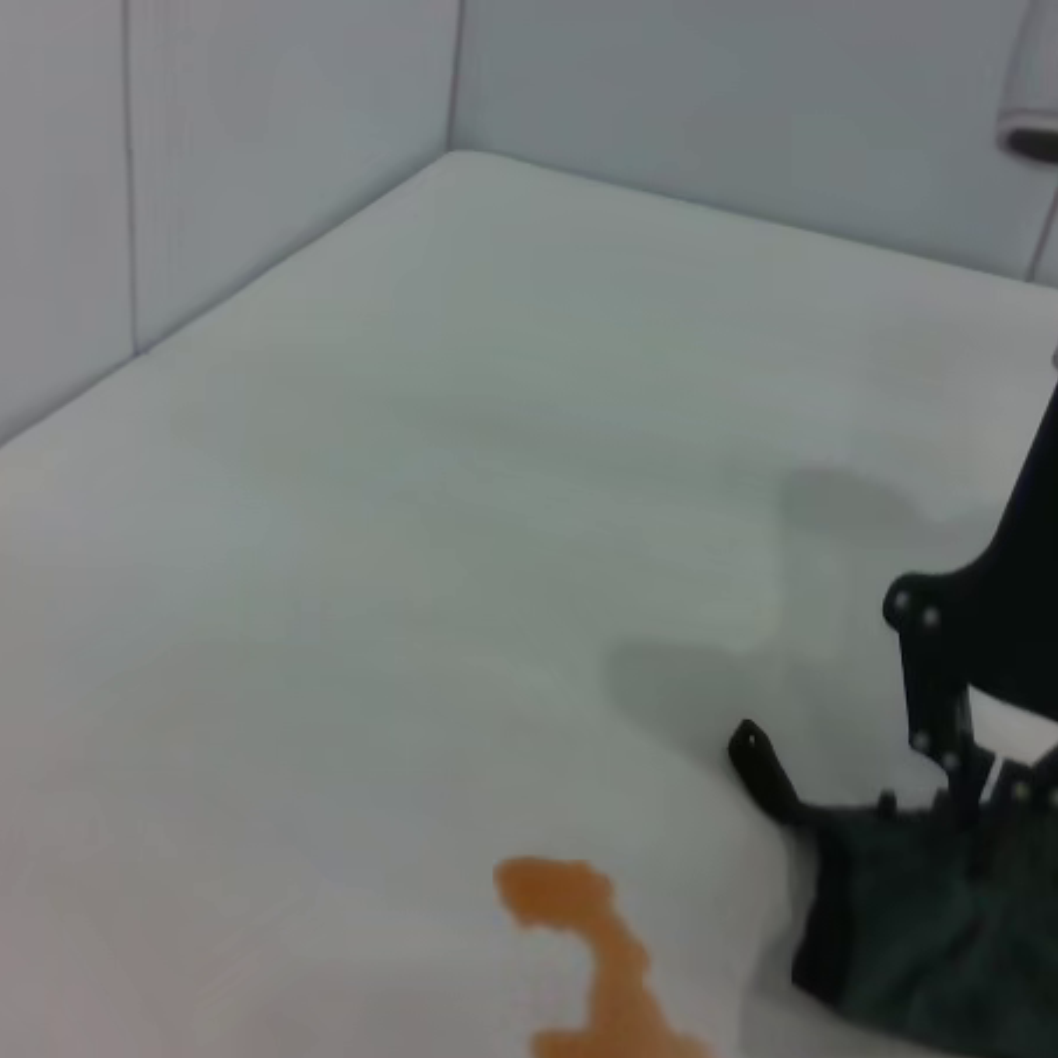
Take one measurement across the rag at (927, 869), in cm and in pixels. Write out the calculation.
Real size ~ 9.0 cm
Edges: (898, 1034), (952, 731)
Size in the image = sqrt((952 - 898)**2 + (1034 - 731)**2) = 308 px
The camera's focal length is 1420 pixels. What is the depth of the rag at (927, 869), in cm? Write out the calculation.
Depth = focal length * real size / size in the image = 1420 * 9.0 / 308 = 41.5 cm
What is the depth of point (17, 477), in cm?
58.9
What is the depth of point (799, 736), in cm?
51.4
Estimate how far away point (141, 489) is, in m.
0.593
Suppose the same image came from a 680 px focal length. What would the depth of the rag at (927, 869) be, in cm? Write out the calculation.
Depth = focal length * real size / size in the image = 680 * 9.0 / 308 = 19.9 cm
